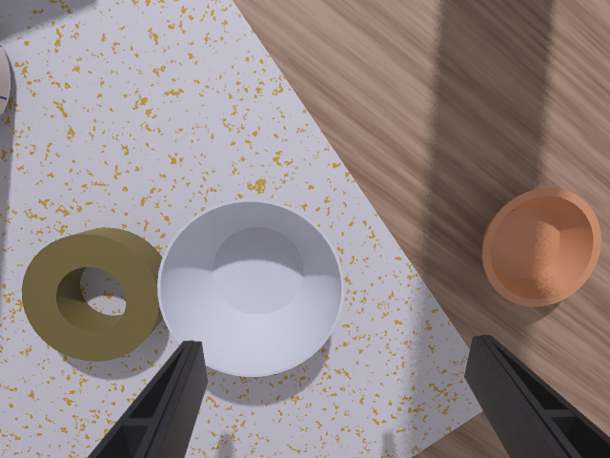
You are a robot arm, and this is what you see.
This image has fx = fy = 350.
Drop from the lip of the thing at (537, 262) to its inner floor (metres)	0.013 m
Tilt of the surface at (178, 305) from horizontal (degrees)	67 degrees
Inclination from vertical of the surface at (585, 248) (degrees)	25 degrees
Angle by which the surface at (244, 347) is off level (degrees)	62 degrees
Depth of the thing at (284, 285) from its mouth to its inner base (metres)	0.030 m
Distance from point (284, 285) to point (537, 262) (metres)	0.137 m
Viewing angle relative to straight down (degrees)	10 degrees
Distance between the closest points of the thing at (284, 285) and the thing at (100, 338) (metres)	0.010 m
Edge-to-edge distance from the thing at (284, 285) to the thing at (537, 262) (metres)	0.074 m
